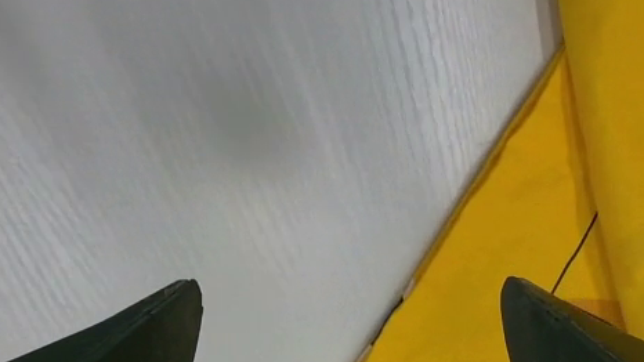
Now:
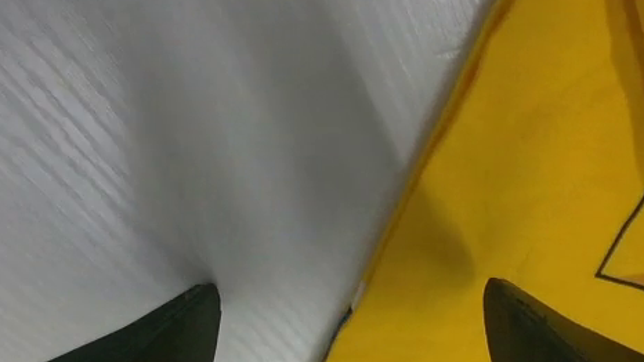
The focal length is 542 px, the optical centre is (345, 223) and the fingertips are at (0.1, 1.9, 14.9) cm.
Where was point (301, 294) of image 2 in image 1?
[364, 283]
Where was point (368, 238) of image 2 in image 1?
[420, 249]
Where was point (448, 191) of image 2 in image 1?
[473, 228]
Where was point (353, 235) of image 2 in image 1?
[405, 245]
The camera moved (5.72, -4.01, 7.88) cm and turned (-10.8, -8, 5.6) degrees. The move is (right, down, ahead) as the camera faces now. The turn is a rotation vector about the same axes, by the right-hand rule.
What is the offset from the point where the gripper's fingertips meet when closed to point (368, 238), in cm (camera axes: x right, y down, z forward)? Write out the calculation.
In image 1: (420, 249)
Lens distortion: small
Corrected for the turn = (420, 249) rotated by (10.8, 8, -5.6) degrees = (498, 134)
Shift in x = 498 − 368 = 130 px
Pixels from centre = 498 − 345 = 153 px
Depth = (focal length × move right − pixels from centre × move ahead) / shift = (542 × 5.72 − 153 × 7.88) / 130 = (3100.24 − 1205.64) / 130 = 1894.6 / 130 = 14.6 cm
Right of the camera = (x − centre x) × depth / focal length = (368 − 345) × 14.6 / 542 = 0.6 cm
Down from the camera = (y − centre y) × depth / focal length = (238 − 223) × 14.6 / 542 = 0.4 cm
Offset = (right, down, depth) − fingertips = (0.6, 0.4, 14.6) − (0.1, 1.9, 14.9) = (0.5, -1.5, -0.3) cm
Between the fingers? maybe
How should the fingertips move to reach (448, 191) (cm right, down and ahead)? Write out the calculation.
In image 1: (473, 228)
Lens distortion: small
Corrected for the turn = (473, 228) rotated by (10.8, 8, -5.6) degrees = (554, 105)
Shift in x = 554 − 448 = 106 px
Pixels from centre = 554 − 345 = 209 px
Depth = (focal length × move right − pixels from centre × move ahead) / shift = (542 × 5.72 − 209 × 7.88) / 106 = (3100.24 − 1646.92) / 106 = 1453.32 / 106 = 13.7 cm
Right of the camera = (x − centre x) × depth / focal length = (448 − 345) × 13.7 / 542 = 2.6 cm
Down from the camera = (y − centre y) × depth / focal length = (191 − 223) × 13.7 / 542 = -0.8 cm
Offset = (right, down, depth) − fingertips = (2.6, -0.8, 13.7) − (0.1, 1.9, 14.9) = (2.5, -2.7, -1.2) cm
Between the fingers? no
